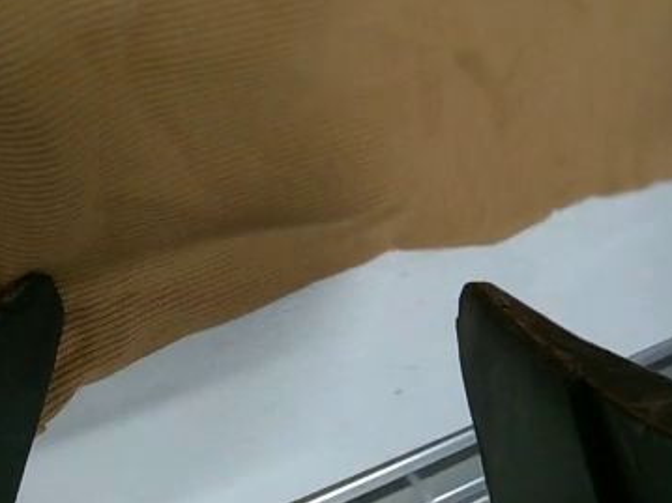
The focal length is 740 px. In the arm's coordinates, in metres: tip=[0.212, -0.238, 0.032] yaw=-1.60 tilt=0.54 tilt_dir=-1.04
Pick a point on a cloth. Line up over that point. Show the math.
Cloth: pixel (178, 38)
Spot straight below the gripper: (217, 246)
Error right in the image ≈ -0.004 m
Error up in the image ≈ 0.049 m
Image right, in the arm's axes = (cos(yaw), sin(yaw)) = (cos(-1.60), sin(-1.60)) = (-0.029, -1.000)
Image up, in the arm's axes = (-sin(yaw), cos(yaw)) = (1.000, -0.029)
Move = error right · image right + error up · image up = -0.004 · (-0.029, -1.000) + 0.049 · (1.000, -0.029) = (0.049, 0.003) m
New position = tip + move = (0.212, -0.238) + (0.049, 0.003) = (0.261, -0.235) m
Distance to move = √(0.049² + 0.003²) = 0.049 m
Lined up before moving (within 0.02 m)? 0.049 ≥ 0.02, so no
